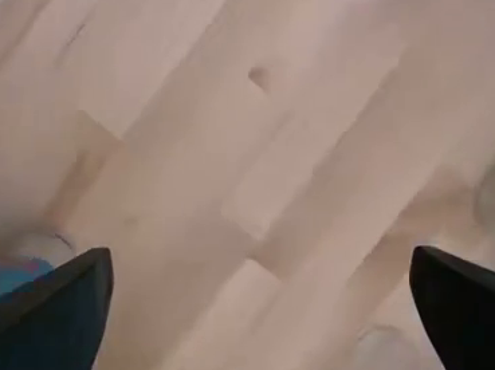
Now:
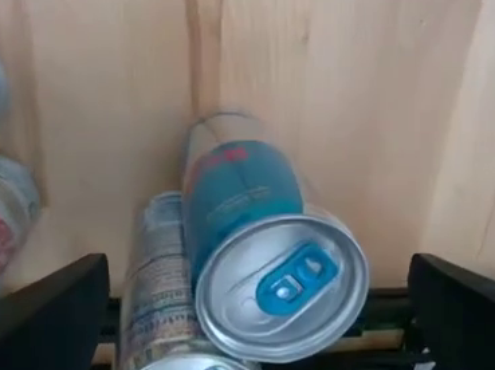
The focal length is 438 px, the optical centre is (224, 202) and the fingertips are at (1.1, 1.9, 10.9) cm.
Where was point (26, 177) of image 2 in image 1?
out of view
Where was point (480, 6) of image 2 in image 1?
[243, 263]
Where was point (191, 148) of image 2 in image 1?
[19, 245]
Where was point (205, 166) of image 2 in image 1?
[14, 266]
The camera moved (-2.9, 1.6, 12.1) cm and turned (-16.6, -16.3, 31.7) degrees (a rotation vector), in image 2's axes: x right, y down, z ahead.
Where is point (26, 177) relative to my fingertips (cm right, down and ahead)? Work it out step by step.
Same point in image 1: out of view, so can't triangulate
Estimated depth ≈ 23.8 cm
Right of the camera ≈ -10.9 cm
Down from the camera ≈ -1.3 cm
From the fingertips = (right, down, depth) − fingertips = (-10.9, -1.3, 23.8) − (1.1, 1.9, 10.9) = (-12.0, -3.2, 12.9) cm
Would the fingertips close on that exact spot? no
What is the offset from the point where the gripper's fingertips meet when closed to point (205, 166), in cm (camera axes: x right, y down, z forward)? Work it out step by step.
Same point in image 1: (14, 266)
Lens distortion: small, but the parallax is too slight for a reliable depth
Estimated depth ≈ 17.9 cm
Right of the camera = (x − centre x) × depth / focal length = (205 − 224) × 17.9 / 438 = -0.8 cm
Down from the camera = (y − centre y) × depth / focal length = (166 − 202) × 17.9 / 438 = -1.5 cm
From the fingertips = (right, down, depth) − fingertips = (-0.8, -1.5, 17.9) − (1.1, 1.9, 10.9) = (-1.9, -3.4, 7.0) cm
Would the fingertips close on that exact spot? no
